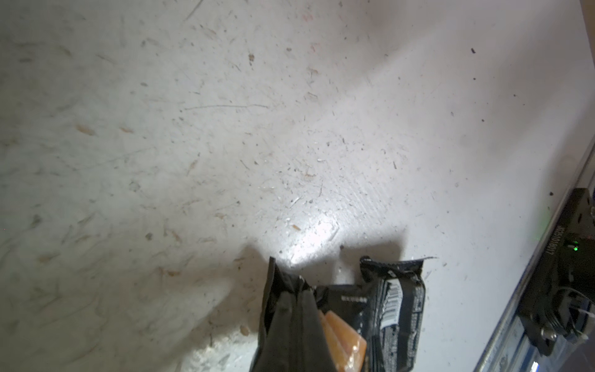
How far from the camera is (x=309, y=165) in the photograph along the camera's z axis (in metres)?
0.119

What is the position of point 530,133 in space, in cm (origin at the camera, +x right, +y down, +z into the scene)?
(25.0, -5.1, 22.2)

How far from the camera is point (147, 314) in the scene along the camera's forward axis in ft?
0.294

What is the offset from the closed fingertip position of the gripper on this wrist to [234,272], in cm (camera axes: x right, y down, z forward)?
(-3.1, -1.0, 0.8)

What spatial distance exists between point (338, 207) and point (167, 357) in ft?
0.354

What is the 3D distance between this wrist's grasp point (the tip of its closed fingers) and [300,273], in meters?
0.023

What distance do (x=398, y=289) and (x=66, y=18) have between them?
193mm

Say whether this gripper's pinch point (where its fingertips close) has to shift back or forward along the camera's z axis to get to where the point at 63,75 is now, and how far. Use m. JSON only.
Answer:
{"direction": "back", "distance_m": 0.017}

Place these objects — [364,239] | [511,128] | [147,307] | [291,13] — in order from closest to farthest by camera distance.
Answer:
[147,307]
[291,13]
[364,239]
[511,128]

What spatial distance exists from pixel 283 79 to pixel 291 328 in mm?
108

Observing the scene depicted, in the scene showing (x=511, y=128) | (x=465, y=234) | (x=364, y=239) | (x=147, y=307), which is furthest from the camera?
(x=511, y=128)

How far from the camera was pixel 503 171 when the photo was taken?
20.1cm

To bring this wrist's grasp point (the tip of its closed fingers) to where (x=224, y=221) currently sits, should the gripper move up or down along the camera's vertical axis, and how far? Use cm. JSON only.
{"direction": "up", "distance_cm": 3.4}

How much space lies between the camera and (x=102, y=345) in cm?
8.4

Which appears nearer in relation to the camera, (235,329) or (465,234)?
(235,329)

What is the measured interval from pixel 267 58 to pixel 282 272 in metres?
0.106

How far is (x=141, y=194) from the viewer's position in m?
0.088

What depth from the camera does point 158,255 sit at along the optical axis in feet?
0.299

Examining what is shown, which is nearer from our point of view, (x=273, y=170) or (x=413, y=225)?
(x=273, y=170)

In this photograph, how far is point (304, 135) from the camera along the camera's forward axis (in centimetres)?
11.7

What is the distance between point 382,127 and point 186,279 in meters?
0.140

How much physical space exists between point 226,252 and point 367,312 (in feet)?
0.263

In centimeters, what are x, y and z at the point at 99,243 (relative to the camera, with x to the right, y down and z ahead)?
(-7.9, 2.2, 8.3)

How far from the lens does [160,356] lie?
0.092 meters

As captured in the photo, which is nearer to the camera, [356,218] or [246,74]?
[246,74]

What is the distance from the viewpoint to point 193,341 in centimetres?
9.7

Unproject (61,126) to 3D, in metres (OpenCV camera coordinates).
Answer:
(-0.089, -0.021, 0.078)
